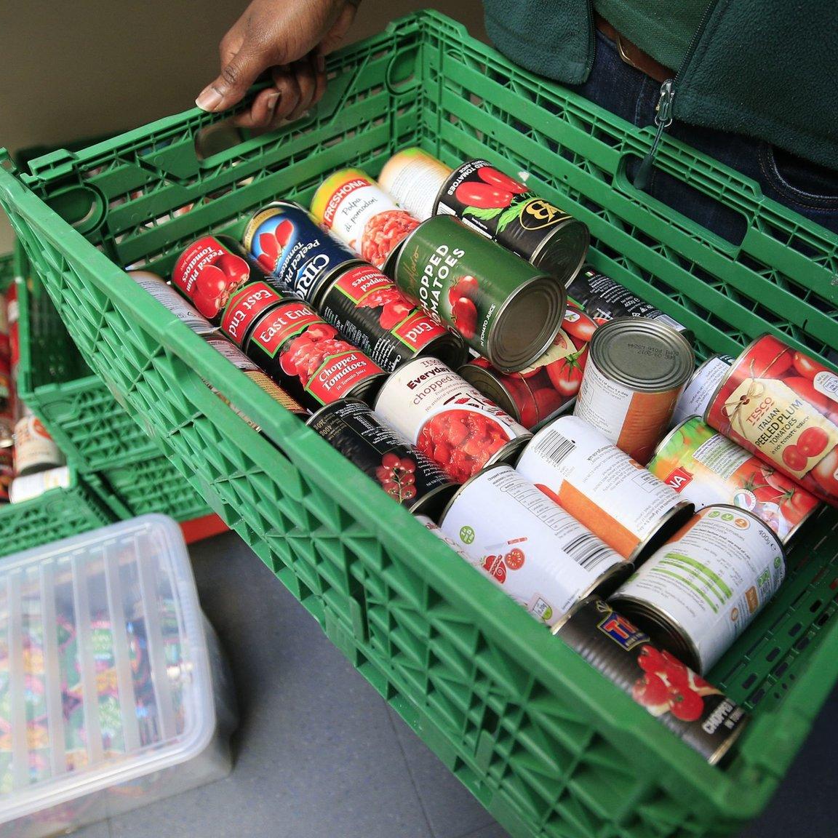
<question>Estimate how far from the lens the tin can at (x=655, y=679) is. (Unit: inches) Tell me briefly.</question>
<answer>The estimated depth of the tin can at (x=655, y=679) from the camera is 18.3 in.</answer>
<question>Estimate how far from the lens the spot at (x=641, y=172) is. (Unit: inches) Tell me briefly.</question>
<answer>The estimated depth of the spot at (x=641, y=172) from the camera is 26.5 in.</answer>
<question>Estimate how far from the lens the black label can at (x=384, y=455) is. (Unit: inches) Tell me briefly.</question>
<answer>The estimated depth of the black label can at (x=384, y=455) from the camera is 21.4 in.</answer>
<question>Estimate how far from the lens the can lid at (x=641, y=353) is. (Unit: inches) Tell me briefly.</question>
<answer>The estimated depth of the can lid at (x=641, y=353) from the camera is 24.3 in.</answer>
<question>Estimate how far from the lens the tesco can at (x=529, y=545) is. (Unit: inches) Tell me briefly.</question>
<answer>The estimated depth of the tesco can at (x=529, y=545) from the camera is 20.2 in.</answer>
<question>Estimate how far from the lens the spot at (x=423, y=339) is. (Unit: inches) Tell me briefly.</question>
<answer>The estimated depth of the spot at (x=423, y=339) from the camera is 25.2 in.</answer>
